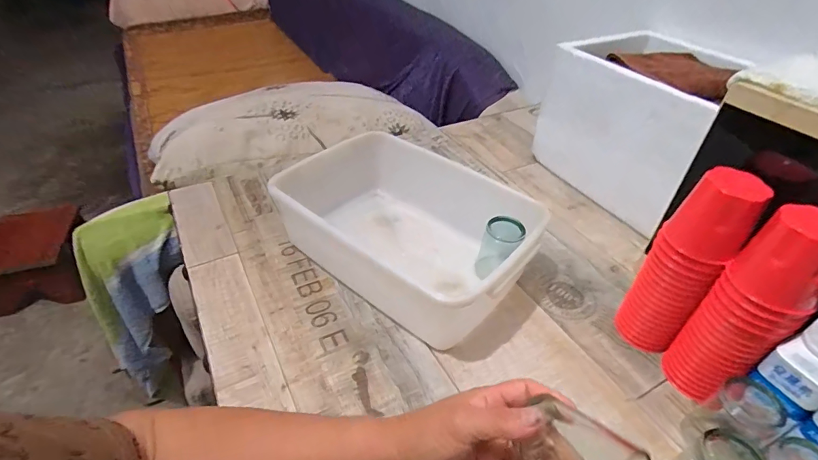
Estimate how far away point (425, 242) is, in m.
0.486
